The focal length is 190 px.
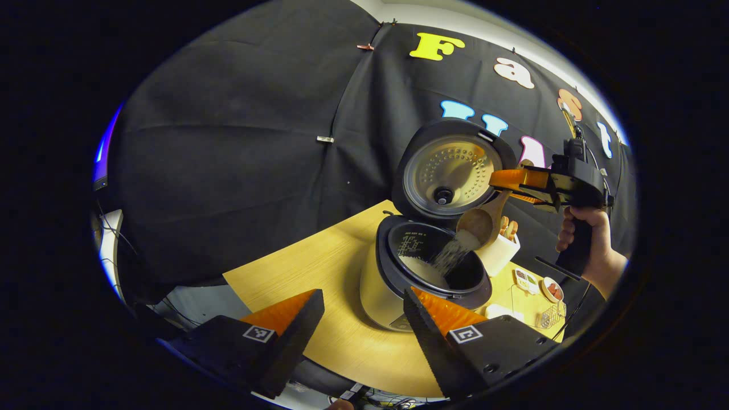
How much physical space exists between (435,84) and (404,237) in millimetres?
869

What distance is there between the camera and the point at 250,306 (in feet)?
0.758

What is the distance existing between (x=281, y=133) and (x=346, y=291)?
0.706m

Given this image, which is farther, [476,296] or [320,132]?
[320,132]

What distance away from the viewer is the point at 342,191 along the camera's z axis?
1.015 meters

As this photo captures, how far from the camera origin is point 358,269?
1.393 feet

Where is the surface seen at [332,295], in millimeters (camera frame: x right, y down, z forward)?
(-65, 200, 327)

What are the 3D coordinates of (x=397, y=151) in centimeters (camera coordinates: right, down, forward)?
(15.9, -31.7, 82.8)

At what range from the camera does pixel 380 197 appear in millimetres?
932

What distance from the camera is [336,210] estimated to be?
3.447ft

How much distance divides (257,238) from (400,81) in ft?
3.842

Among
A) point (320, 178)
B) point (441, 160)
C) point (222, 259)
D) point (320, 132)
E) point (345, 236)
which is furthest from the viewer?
point (320, 178)

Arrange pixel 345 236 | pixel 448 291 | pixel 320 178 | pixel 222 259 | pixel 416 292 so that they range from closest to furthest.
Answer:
1. pixel 416 292
2. pixel 448 291
3. pixel 345 236
4. pixel 222 259
5. pixel 320 178

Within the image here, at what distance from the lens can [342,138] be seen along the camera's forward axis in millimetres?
920

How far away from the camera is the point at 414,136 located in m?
0.278

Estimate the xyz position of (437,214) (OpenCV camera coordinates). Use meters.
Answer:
(0.162, 0.015, 0.383)

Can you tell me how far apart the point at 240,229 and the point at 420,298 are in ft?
2.639

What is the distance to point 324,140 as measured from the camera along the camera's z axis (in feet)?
2.879

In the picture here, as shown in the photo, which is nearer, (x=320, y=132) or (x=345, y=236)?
(x=345, y=236)

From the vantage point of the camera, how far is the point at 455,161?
30.4 centimetres

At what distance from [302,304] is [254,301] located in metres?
0.235

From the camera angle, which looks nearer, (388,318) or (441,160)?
(388,318)

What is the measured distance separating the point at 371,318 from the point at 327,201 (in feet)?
2.836
